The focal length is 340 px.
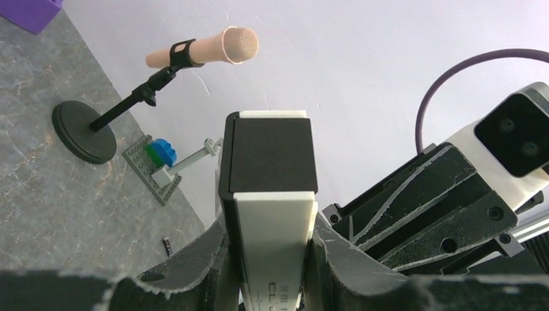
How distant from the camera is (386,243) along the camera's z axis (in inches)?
7.84

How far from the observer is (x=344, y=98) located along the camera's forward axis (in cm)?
75.6

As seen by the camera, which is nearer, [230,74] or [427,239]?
[427,239]

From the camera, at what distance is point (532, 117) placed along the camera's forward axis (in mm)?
187

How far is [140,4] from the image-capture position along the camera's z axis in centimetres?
74.0

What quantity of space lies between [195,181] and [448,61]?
0.624 metres

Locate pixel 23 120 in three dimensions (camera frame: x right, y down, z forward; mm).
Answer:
(-345, -48, 462)

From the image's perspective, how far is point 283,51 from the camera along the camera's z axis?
74.3 cm

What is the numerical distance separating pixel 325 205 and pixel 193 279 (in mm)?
757

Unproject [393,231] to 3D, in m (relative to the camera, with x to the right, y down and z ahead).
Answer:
(0.070, 0.045, 0.197)

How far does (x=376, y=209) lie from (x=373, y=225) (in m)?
0.013

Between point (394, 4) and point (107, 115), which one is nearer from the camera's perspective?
point (107, 115)

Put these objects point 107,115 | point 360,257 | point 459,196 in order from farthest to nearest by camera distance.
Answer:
point 107,115 > point 459,196 > point 360,257

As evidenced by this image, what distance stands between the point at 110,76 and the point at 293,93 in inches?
16.39

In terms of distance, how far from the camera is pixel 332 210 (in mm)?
240

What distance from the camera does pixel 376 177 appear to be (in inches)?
30.98

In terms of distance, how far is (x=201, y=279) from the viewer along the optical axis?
2.70 inches

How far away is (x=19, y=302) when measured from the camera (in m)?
0.032

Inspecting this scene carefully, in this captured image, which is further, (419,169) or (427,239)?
(419,169)

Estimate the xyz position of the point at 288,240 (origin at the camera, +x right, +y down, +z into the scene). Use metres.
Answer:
(0.004, 0.024, 0.094)

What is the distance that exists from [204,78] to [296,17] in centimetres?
24.0

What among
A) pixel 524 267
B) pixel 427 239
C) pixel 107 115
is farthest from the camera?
pixel 524 267

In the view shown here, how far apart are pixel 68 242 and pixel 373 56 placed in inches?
25.72
